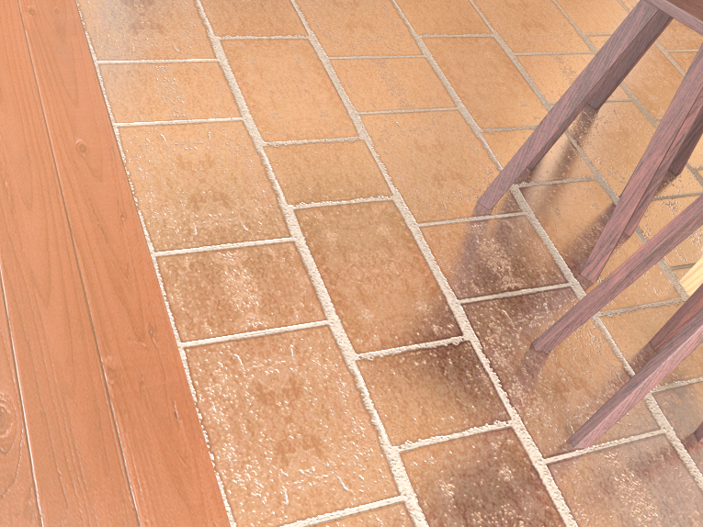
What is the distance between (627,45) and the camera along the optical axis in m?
2.19

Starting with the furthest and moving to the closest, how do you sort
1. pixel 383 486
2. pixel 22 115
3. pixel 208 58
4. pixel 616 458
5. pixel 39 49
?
pixel 208 58 > pixel 39 49 > pixel 22 115 > pixel 616 458 > pixel 383 486

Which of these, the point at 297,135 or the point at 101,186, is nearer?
the point at 101,186

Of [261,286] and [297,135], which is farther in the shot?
[297,135]

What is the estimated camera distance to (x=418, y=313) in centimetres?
230

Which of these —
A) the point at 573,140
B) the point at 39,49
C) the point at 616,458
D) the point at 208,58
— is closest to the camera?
the point at 616,458

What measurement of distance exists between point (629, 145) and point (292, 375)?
1757 millimetres

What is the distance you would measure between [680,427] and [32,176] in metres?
1.93

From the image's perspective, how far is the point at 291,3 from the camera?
314 centimetres

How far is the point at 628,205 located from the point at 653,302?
0.39m

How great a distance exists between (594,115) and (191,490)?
2.19 metres

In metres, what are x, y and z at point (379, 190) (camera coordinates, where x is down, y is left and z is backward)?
(-0.23, -0.09, -2.59)

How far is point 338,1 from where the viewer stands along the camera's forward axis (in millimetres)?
3236

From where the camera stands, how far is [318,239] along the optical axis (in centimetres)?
238

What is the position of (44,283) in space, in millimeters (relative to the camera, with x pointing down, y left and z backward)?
(50, 776, -2030)

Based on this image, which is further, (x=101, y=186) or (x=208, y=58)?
(x=208, y=58)

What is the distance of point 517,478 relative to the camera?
2.04 meters

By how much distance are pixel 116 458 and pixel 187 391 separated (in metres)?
0.24

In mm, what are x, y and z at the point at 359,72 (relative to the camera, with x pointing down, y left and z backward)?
(-691, -29, -2972)

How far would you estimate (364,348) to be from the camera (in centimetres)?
217

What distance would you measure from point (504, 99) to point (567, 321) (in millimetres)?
1169

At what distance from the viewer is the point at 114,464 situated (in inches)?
69.9

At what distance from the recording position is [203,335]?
2060mm
